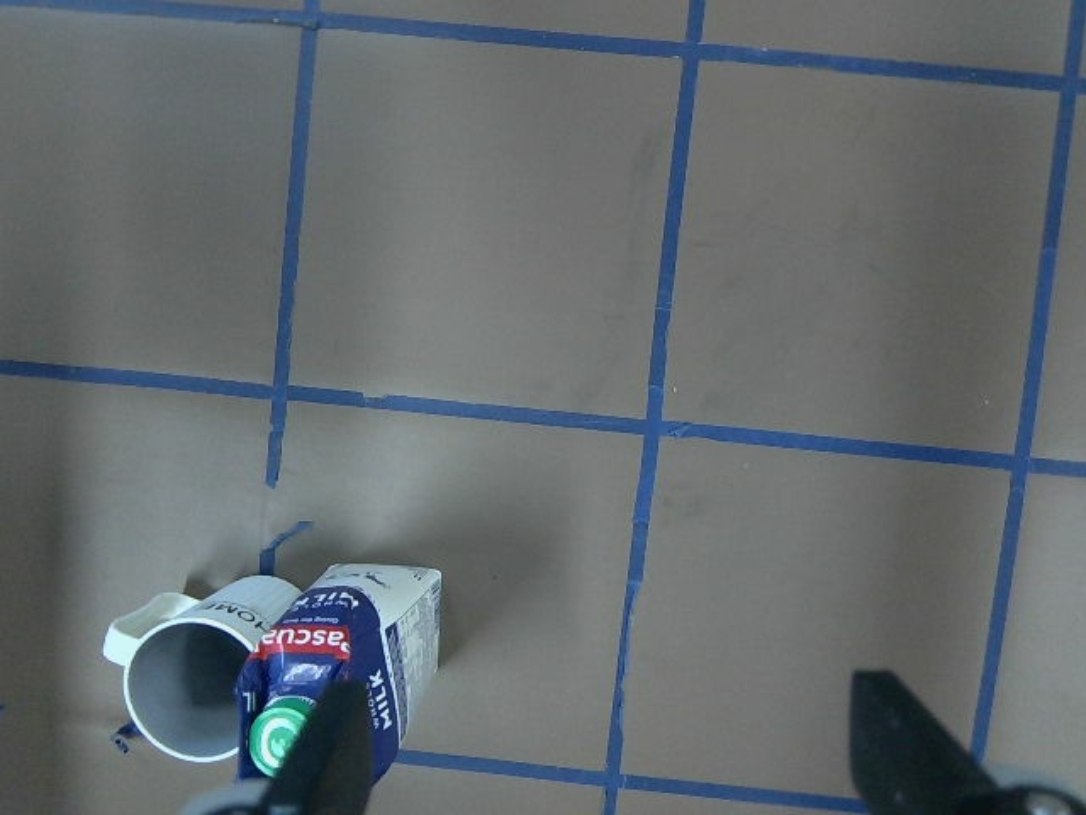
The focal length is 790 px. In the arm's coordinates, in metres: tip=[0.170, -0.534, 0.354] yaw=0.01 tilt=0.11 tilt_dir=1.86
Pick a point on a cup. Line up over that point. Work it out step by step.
Cup: at (182, 649)
Where the gripper would land: (584, 492)
Gap right in the picture ≈ -0.251 m
Gap up in the picture ≈ -0.087 m
Picture right, in the arm's axes = (cos(yaw), sin(yaw)) = (cos(0.01), sin(0.01)) = (1.000, 0.010)
Picture up, in the arm's axes = (-sin(yaw), cos(yaw)) = (-0.010, 1.000)
Move = gap right × picture right + gap up × picture up = -0.251 × (1.000, 0.010) + (-0.087) × (-0.010, 1.000) = (-0.250, -0.090) m
Goal = tip + move = (0.170, -0.534) + (-0.250, -0.090) = (-0.080, -0.624) m
Length of the move = √((-0.250)² + (-0.090)²) = 0.266 m
Already lined up (within 0.02 m)? 0.266 ≥ 0.02, so no
